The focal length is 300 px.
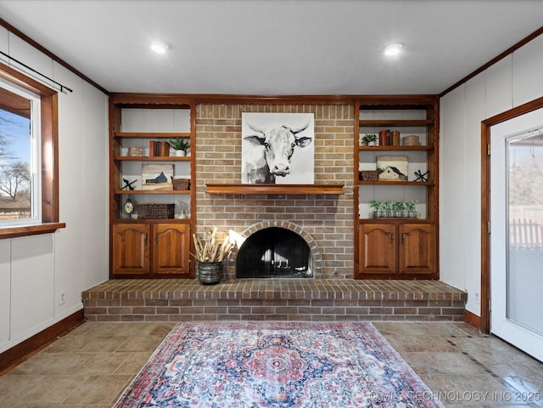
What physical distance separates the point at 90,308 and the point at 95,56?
94.0 inches

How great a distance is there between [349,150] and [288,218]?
1107mm

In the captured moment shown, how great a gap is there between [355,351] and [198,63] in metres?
2.81

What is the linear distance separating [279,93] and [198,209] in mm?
1647

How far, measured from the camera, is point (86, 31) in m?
2.19

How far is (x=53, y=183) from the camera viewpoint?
2584 millimetres

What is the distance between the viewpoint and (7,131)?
2252 millimetres

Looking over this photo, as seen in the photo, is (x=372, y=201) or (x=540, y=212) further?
(x=372, y=201)

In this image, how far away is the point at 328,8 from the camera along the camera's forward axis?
192 centimetres

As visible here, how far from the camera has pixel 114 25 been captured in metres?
2.10

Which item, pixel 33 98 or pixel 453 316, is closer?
pixel 33 98

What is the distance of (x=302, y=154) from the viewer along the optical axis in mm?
3441

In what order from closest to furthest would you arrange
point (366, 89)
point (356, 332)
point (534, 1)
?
1. point (534, 1)
2. point (356, 332)
3. point (366, 89)

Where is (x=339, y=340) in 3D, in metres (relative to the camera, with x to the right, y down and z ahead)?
(0.60, 1.19, 2.59)

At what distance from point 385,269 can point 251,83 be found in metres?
2.59

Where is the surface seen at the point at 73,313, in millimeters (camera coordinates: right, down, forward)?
(-1894, 1042, 2830)

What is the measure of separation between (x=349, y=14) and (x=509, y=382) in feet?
8.76

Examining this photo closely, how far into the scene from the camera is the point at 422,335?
2.72m

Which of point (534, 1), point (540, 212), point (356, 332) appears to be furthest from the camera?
point (356, 332)

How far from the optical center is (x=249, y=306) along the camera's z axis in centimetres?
303

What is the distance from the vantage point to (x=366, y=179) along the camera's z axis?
11.7 ft

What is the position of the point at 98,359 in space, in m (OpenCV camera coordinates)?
(-1.32, 1.19, 2.26)

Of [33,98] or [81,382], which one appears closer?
[81,382]
